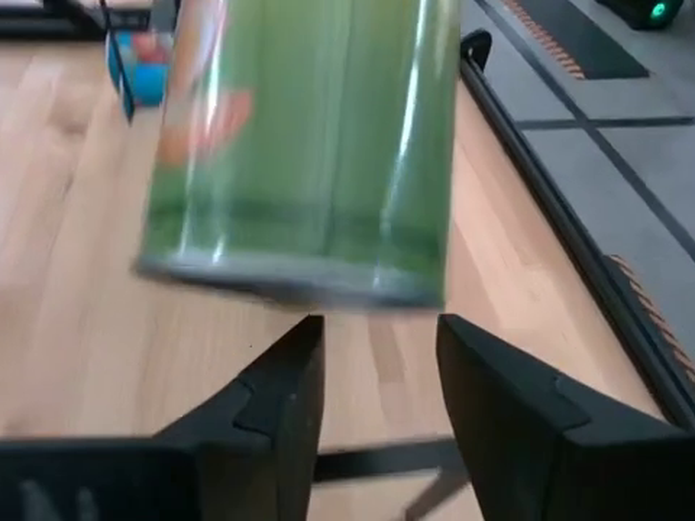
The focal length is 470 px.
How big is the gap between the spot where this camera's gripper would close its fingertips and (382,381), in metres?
0.245

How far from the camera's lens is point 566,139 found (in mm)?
2151

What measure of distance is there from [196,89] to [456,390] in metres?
0.074

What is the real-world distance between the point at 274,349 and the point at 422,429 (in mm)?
267

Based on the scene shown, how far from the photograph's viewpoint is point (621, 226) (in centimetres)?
180.4

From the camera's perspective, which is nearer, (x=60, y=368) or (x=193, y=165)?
(x=193, y=165)

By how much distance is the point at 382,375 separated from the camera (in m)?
0.347

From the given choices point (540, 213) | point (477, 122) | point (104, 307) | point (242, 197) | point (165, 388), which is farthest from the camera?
point (477, 122)

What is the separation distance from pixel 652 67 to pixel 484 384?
3.366 metres

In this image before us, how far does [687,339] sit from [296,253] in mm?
1804

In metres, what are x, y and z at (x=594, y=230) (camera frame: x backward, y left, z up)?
(-1.776, -0.935, 0.113)

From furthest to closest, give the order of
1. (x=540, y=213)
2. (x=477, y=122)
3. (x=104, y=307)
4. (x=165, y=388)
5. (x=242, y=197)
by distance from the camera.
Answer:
1. (x=477, y=122)
2. (x=540, y=213)
3. (x=104, y=307)
4. (x=165, y=388)
5. (x=242, y=197)

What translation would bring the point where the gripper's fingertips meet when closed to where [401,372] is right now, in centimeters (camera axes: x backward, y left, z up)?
(-24.1, -3.1, -6.5)

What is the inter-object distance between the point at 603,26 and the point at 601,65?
56.9 cm

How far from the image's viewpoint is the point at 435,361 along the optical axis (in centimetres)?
36.0

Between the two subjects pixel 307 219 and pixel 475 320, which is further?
pixel 475 320

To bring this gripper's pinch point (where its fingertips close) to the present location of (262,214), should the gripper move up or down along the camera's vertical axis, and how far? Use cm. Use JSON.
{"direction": "up", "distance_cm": 2.6}

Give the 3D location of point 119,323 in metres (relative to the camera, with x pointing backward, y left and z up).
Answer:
(-0.361, 0.177, -0.049)

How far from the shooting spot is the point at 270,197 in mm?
77

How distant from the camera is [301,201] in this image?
0.077 metres

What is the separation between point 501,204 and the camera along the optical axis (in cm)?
49.5

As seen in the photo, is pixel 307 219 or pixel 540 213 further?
pixel 540 213

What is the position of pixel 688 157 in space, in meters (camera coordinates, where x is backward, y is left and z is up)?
(-2.162, -1.577, 0.479)

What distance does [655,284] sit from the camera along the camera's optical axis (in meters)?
1.627

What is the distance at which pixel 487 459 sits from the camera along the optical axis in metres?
0.080

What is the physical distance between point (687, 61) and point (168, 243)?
362.2cm

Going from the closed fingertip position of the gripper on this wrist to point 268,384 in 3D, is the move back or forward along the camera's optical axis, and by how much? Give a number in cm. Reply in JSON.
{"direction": "back", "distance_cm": 4.0}
